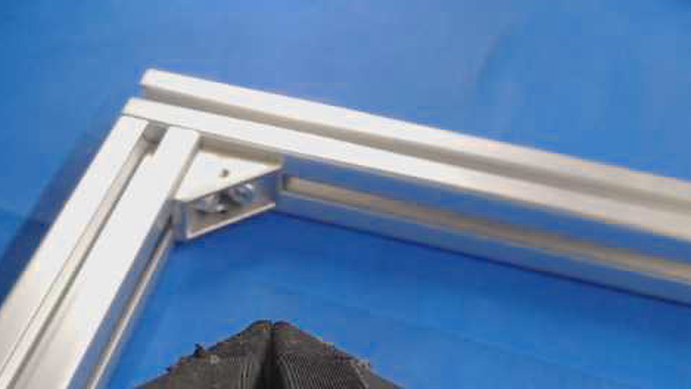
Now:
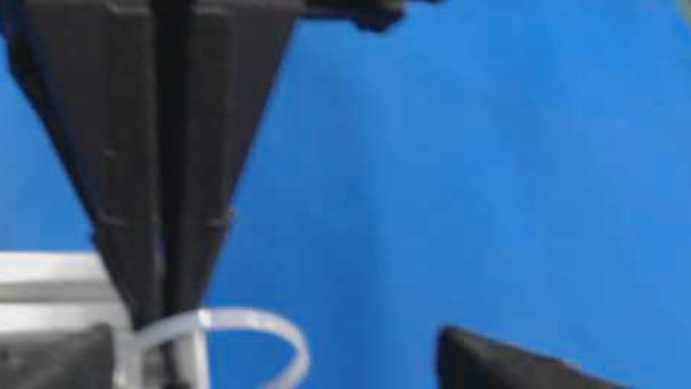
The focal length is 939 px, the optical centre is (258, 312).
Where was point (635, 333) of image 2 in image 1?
out of view
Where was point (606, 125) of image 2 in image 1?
out of view
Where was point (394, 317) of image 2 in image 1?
out of view
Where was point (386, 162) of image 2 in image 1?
out of view
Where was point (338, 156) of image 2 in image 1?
out of view
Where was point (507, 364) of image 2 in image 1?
on the gripper
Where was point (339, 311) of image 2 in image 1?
out of view
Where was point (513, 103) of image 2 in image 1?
out of view
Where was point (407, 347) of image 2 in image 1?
out of view
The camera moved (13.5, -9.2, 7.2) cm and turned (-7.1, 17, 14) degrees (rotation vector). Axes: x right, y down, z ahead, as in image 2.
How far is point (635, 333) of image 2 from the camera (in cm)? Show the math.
In image 1: out of view, so can't triangulate
Depth by eye ≈ 32.4 cm
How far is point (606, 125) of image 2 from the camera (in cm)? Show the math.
In image 1: out of view, so can't triangulate
Depth by eye ≈ 38.8 cm
